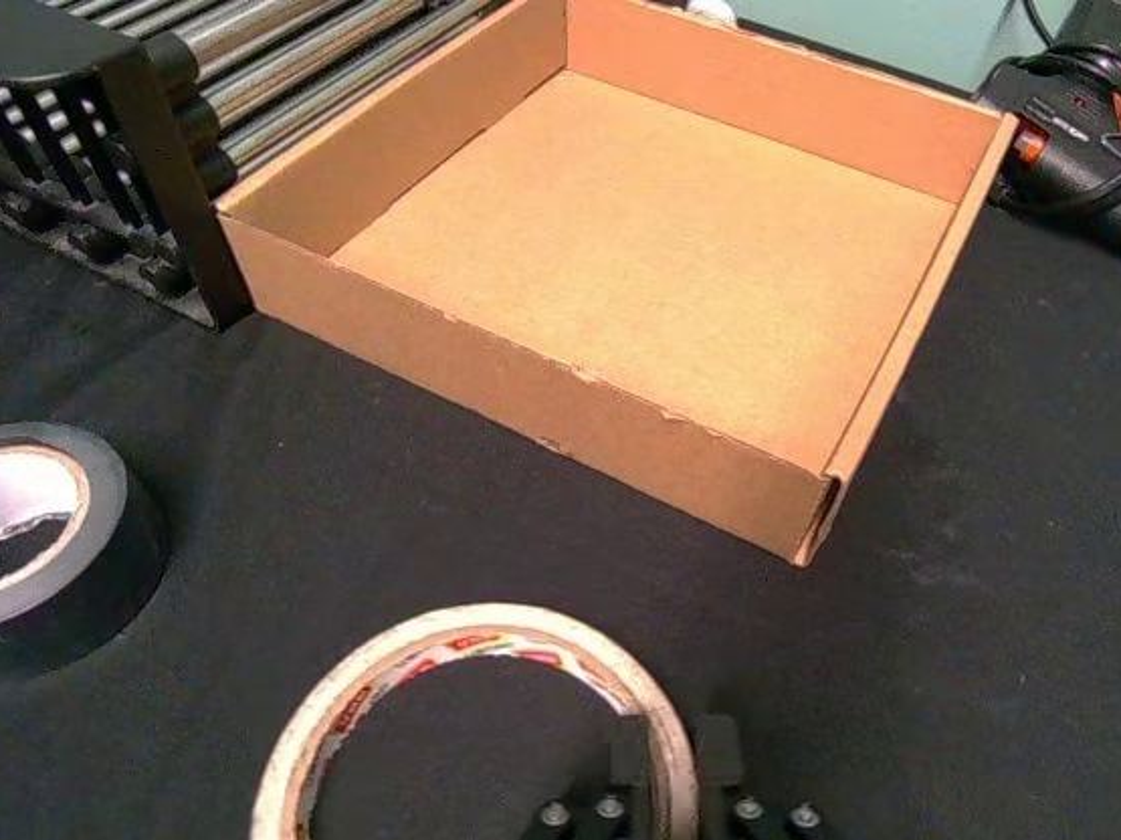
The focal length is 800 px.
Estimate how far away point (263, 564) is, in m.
0.208
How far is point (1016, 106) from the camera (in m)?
0.298
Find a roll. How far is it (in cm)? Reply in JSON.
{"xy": [67, 594], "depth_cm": 17.7}
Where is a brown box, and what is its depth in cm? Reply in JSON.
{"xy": [661, 237], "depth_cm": 29.5}
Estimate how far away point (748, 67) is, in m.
0.323
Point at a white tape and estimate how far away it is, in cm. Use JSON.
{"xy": [534, 635], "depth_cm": 19.4}
